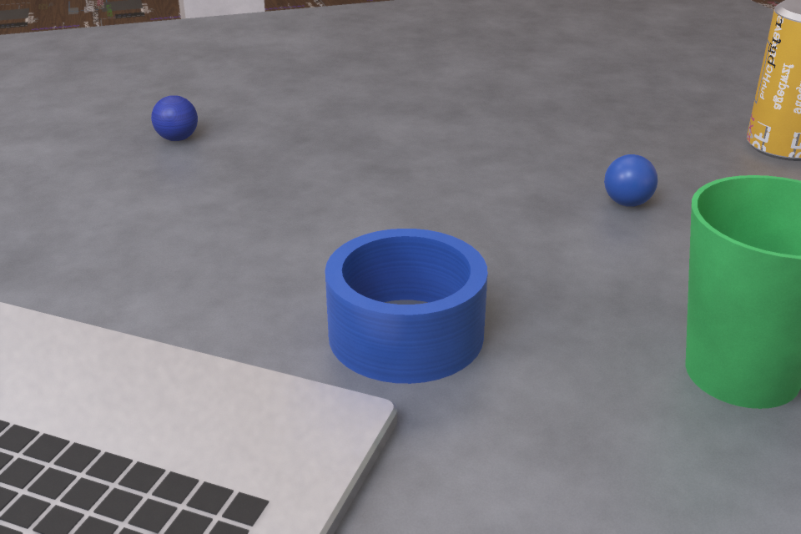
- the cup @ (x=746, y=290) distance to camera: 45.9 centimeters
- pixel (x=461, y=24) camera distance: 109.8 centimeters
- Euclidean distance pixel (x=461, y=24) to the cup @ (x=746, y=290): 71.5 centimeters
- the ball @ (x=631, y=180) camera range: 67.8 centimeters
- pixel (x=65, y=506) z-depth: 42.7 centimeters
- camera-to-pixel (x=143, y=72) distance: 95.8 centimeters
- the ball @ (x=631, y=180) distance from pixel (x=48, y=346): 42.0 centimeters
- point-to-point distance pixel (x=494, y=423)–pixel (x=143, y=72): 63.6 centimeters
